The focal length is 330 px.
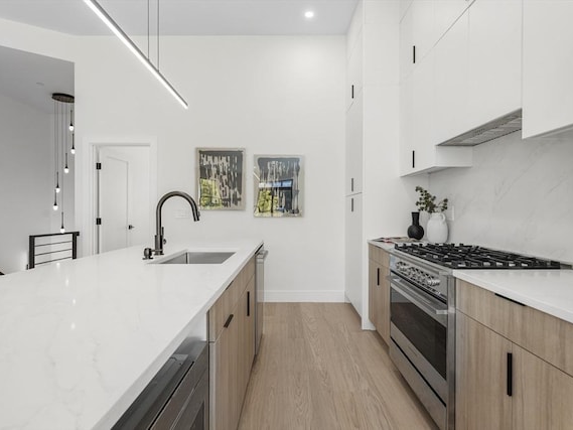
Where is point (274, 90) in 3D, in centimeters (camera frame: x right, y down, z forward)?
(-15, -159, 420)

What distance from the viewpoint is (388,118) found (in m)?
3.25

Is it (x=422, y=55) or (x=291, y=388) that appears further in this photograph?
(x=422, y=55)

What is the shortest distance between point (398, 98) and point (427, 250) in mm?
1766

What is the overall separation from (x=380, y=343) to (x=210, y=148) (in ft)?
9.66

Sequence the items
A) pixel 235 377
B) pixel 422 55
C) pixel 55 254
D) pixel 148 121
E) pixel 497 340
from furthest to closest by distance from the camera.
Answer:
1. pixel 55 254
2. pixel 148 121
3. pixel 422 55
4. pixel 235 377
5. pixel 497 340

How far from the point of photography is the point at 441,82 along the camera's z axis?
2.32m

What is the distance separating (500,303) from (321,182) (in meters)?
3.07

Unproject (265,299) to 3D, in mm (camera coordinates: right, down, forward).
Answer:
(-267, 1073, 4187)

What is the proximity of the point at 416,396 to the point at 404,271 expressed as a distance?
29.7 inches

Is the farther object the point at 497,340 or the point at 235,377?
the point at 235,377

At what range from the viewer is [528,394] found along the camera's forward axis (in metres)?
1.09

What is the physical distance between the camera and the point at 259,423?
71.6 inches

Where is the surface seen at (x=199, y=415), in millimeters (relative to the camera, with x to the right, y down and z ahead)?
(-261, 605, 996)

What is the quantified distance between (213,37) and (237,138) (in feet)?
4.29

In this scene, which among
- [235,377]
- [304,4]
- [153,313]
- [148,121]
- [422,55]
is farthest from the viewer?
[148,121]

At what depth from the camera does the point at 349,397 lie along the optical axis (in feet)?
6.75

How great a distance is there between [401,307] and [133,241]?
14.4 feet

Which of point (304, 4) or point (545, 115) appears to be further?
point (304, 4)

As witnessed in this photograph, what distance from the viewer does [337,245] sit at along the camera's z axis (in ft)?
13.8

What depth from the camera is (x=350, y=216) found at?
382 cm

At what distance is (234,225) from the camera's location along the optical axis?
420 cm

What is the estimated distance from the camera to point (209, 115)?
4190 mm
